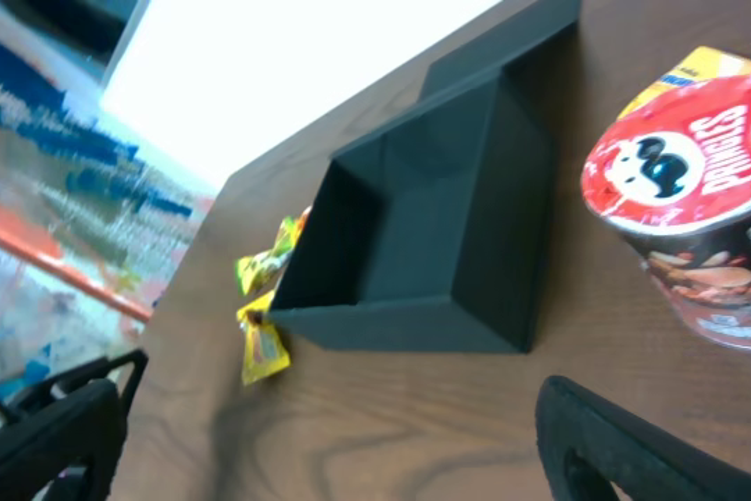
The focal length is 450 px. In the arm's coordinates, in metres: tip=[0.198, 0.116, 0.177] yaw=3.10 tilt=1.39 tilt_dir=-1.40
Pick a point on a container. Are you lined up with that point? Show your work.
Container: pixel (410, 327)
Where the gripper would land, going straight down: below the picture
Gap right in the picture: about -0.067 m
Gap up in the picture: about 0.142 m
Picture right, in the arm's axes = (cos(yaw), sin(yaw)) = (cos(3.10), sin(3.10)) = (-0.999, 0.042)
Picture up, in the arm's axes = (-sin(yaw), cos(yaw)) = (-0.042, -0.999)
Move = gap right * picture right + gap up * picture up = -0.067 * (-0.999, 0.042) + 0.142 * (-0.042, -0.999) = (0.061, -0.145) m
Goal = tip + move = (0.198, 0.116) + (0.061, -0.145) = (0.259, -0.029) m
Length of the move = sqrt(0.061^2 + (-0.145)^2) = 0.157 m
Lined up (within 0.02 m)? 0.157 >= 0.02, so no
